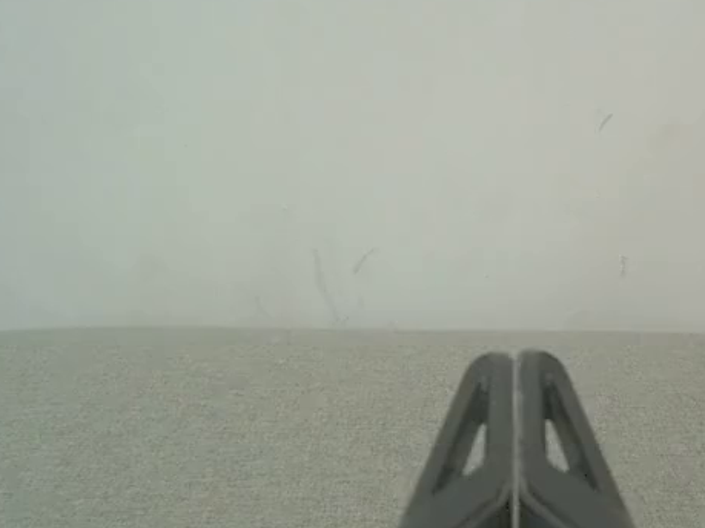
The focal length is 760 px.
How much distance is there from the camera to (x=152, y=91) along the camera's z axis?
64.4cm

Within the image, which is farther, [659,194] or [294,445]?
[659,194]

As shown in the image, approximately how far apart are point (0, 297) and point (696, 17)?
2.065 feet

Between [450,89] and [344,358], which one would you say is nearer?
[344,358]

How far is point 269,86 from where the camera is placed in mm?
628

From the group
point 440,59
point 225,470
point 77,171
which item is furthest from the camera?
point 77,171

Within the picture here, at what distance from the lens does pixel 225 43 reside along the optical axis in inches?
24.45

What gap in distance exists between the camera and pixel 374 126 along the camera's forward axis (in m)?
0.627

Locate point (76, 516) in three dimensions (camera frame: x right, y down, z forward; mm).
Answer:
(-115, 108, 360)

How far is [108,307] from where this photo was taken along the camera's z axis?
72.3cm

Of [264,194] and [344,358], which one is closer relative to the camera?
[344,358]

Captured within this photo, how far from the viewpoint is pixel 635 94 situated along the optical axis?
580 mm

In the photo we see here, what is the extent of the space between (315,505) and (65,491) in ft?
0.378

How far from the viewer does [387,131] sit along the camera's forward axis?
0.626 m

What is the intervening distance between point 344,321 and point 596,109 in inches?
11.35

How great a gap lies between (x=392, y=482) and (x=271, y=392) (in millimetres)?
116

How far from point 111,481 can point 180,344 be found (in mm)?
148

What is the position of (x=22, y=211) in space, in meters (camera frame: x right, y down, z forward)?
(-0.264, -0.044, 0.703)

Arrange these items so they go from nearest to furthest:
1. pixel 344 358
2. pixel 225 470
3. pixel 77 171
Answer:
1. pixel 225 470
2. pixel 344 358
3. pixel 77 171

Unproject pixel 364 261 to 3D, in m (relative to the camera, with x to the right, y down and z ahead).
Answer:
(0.012, -0.002, 0.673)

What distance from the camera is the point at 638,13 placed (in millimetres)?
556

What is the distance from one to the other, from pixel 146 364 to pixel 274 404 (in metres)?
0.105

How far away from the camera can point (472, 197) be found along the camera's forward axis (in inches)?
25.01
